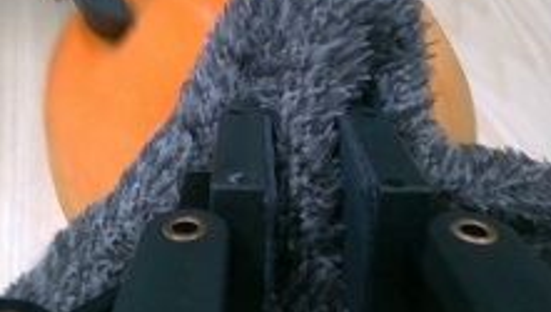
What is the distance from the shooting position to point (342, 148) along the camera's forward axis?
9.1 cm

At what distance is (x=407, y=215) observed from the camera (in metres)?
0.07

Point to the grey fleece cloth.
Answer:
(315, 28)

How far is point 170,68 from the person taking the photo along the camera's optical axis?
12.4 centimetres

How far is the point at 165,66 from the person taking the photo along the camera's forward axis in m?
0.12

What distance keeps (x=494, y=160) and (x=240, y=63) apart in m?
0.05

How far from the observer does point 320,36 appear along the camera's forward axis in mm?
91

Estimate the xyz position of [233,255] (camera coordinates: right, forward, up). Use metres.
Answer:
(-0.006, 0.074, -0.013)

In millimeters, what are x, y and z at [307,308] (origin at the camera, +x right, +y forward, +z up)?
(5, 90, -24)

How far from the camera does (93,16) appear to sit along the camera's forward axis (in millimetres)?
126

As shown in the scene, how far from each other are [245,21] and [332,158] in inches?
1.18

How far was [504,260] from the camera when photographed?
0.07 metres

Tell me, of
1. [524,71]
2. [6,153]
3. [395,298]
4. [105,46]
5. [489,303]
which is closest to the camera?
[489,303]

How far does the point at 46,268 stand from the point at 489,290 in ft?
0.24

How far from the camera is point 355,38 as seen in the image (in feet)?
0.30

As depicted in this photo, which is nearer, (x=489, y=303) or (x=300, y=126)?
(x=489, y=303)

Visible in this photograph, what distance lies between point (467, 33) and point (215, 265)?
23.2 cm

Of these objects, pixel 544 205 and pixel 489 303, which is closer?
pixel 489 303
